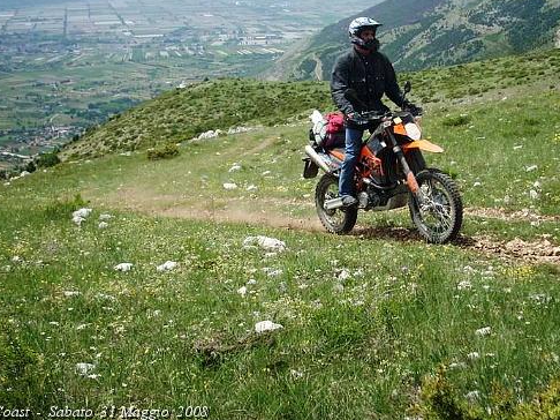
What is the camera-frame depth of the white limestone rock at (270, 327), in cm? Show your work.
Edge pixels: (254, 330), (281, 324)
Actual size across the view ≈ 32.3 cm
Size in the image = √((281 - 254)² + (330 - 324)²) = 28 px
Focal length ≈ 530 px
Distance = focal length · actual size / size in the image = 530 · 32.3 / 28 = 611.4 cm
